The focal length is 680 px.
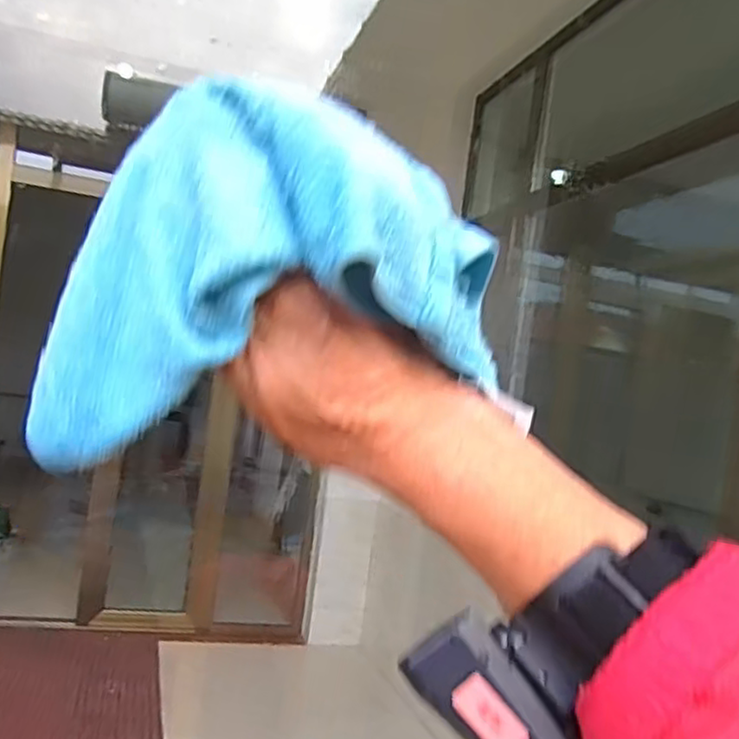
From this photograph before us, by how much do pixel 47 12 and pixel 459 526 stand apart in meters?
0.261

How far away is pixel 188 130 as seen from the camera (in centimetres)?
27.2

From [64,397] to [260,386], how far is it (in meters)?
0.074

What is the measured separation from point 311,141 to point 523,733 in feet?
0.717

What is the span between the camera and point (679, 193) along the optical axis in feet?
8.444

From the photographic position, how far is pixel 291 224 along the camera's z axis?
0.256 metres

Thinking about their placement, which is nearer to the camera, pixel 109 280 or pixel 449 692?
pixel 449 692

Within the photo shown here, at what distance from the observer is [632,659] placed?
0.206 m

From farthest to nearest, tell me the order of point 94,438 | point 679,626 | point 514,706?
point 94,438 → point 514,706 → point 679,626

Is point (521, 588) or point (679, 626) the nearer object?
point (679, 626)

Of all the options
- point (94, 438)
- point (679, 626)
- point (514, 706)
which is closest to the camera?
point (679, 626)

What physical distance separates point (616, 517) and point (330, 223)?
0.145m

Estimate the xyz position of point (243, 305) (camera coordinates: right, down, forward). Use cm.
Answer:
(-4.8, -2.3, 25.2)

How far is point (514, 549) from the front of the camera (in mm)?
238

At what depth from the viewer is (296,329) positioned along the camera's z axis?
10.62 inches

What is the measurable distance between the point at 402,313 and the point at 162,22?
16.5cm

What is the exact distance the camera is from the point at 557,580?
229mm

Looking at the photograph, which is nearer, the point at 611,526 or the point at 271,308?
the point at 611,526

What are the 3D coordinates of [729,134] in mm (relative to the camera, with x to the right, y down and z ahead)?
(1117, -732, 2305)

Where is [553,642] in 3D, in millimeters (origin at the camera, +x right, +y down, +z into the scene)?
(61, 92, 231)

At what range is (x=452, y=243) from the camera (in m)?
0.285

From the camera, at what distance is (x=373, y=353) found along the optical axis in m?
0.275

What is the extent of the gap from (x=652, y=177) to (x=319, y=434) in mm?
2693
